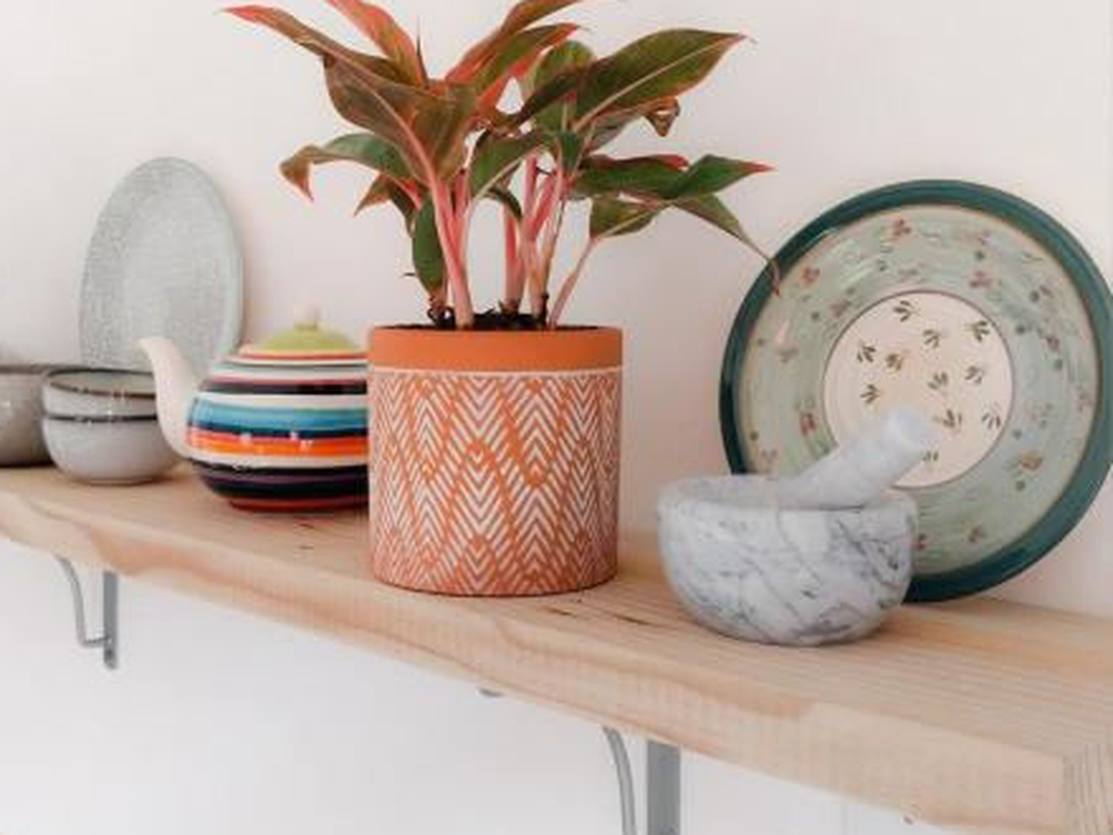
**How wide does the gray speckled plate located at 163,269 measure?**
~0.18 meters

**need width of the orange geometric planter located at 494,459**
~0.14 meters

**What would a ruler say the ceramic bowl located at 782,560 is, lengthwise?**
~0.13 meters

